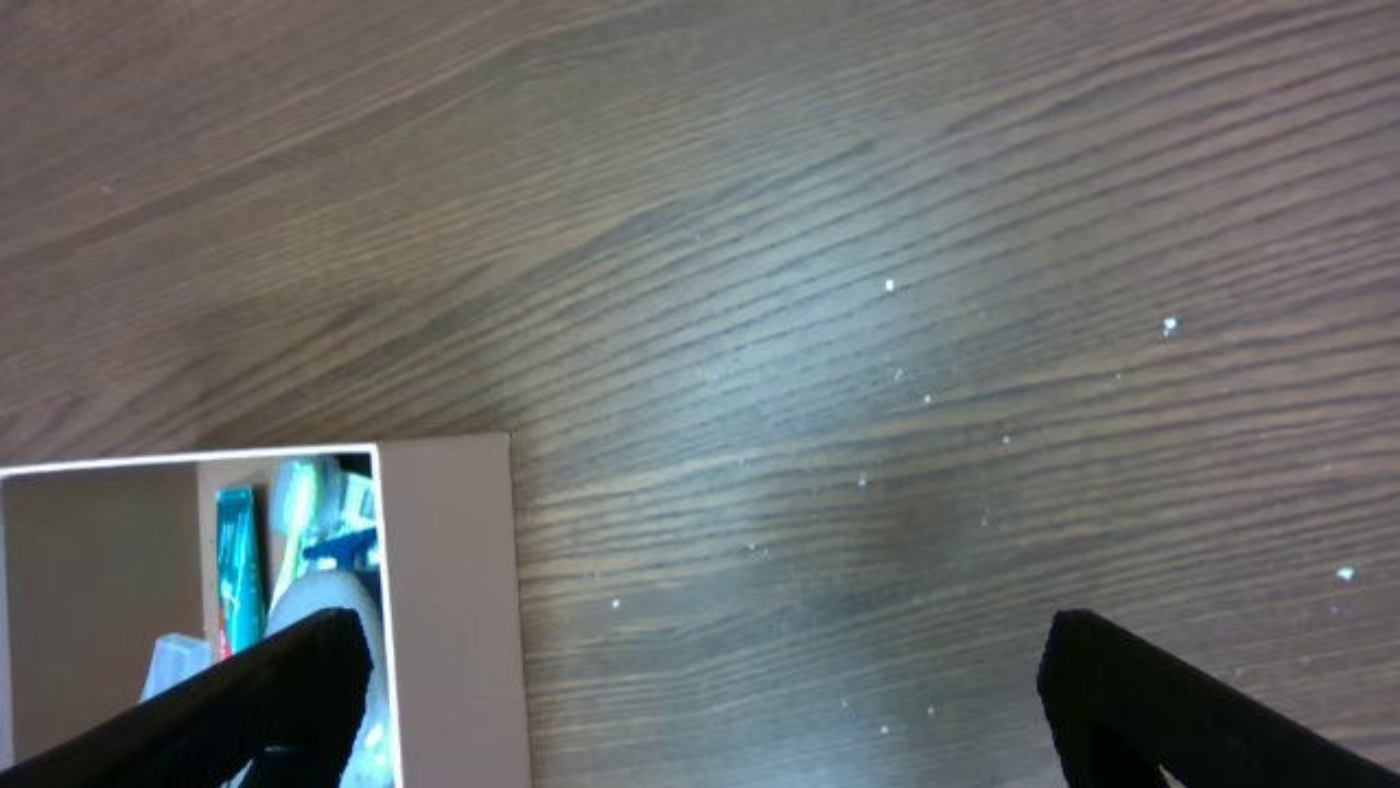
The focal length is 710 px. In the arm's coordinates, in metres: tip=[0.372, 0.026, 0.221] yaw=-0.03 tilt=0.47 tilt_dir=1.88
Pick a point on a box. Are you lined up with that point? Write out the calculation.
Box: pixel (110, 526)
Spot straight below the gripper: (780, 477)
Gap right in the picture: about -0.319 m
Gap up in the picture: about -0.029 m
Picture right, in the arm's axes = (cos(yaw), sin(yaw)) = (cos(-0.03), sin(-0.03)) = (1.000, -0.030)
Picture up, in the arm's axes = (-sin(yaw), cos(yaw)) = (0.030, 1.000)
Move = gap right * picture right + gap up * picture up = -0.319 * (1.000, -0.030) + (-0.029) * (0.030, 1.000) = (-0.320, -0.019) m
New position = tip + move = (0.372, 0.026) + (-0.320, -0.019) = (0.052, 0.007) m
Length of the move = sqrt((-0.320)^2 + (-0.019)^2) = 0.321 m
Lined up (within 0.02 m)? 0.321 >= 0.02, so no
